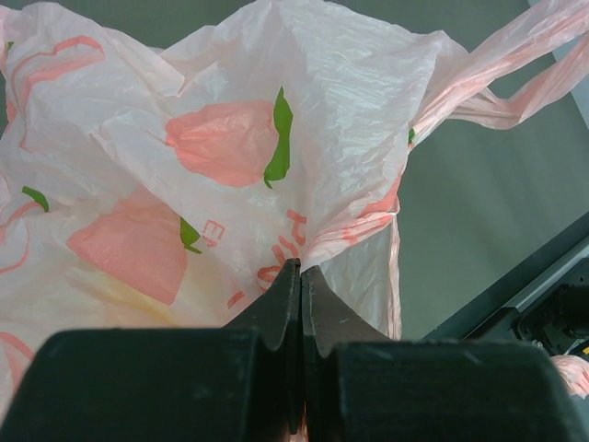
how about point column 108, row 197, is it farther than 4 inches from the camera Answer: Yes.
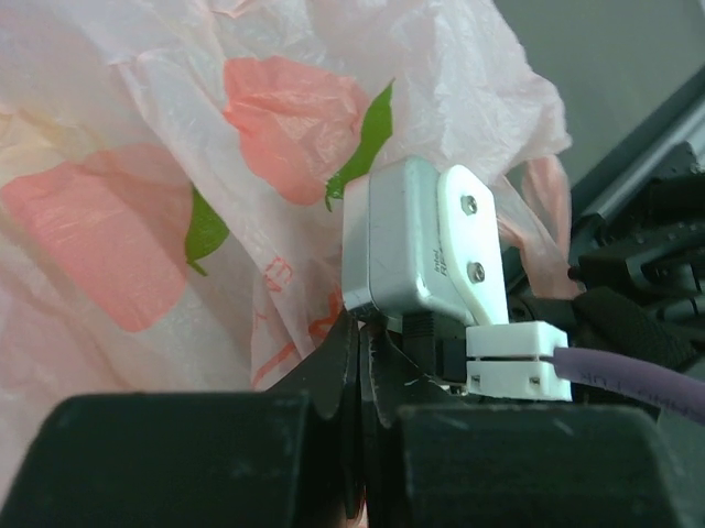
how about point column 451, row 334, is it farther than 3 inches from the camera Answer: Yes.
